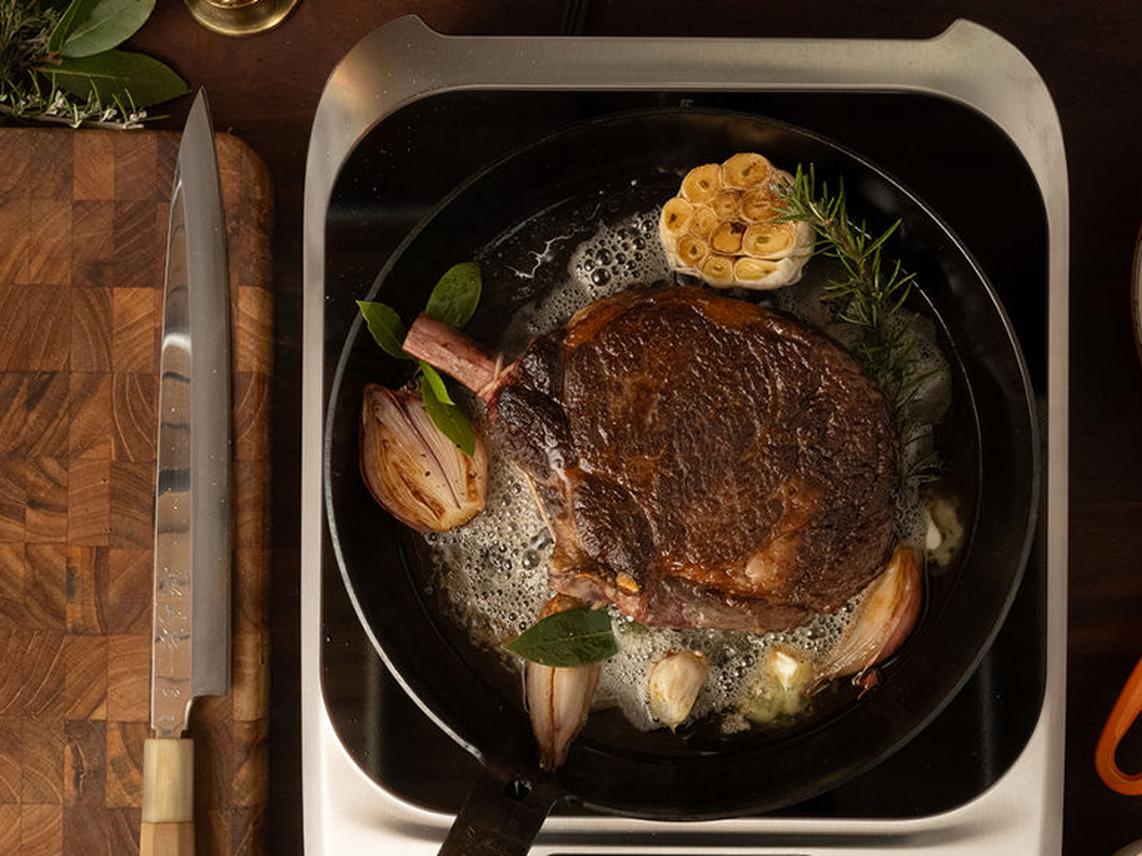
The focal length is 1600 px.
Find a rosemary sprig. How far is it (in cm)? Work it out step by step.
Location: (862, 285)
Opposite edges: (803, 165), (914, 395)
Size in pixels = sqrt((914 - 803)**2 + (395 - 165)**2) = 255 px
Real size ~ 10.8 cm
Depth = focal length * real size / size in pixels = 1600 * 10.8 / 255 = 67.8 cm
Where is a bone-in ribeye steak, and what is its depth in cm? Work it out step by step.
Location: (699, 459)
Opposite edges: (414, 340), (893, 537)
Size in pixels = sqrt((893 - 414)**2 + (537 - 340)**2) = 518 px
Real size ~ 21.0 cm
Depth = focal length * real size / size in pixels = 1600 * 21.0 / 518 = 64.9 cm
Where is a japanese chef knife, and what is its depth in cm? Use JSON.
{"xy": [186, 591], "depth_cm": 72.8}
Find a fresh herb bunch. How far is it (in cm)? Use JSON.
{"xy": [49, 49], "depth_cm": 74.9}
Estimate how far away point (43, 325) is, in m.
0.750
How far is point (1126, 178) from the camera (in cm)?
78.8
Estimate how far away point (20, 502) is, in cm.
75.2
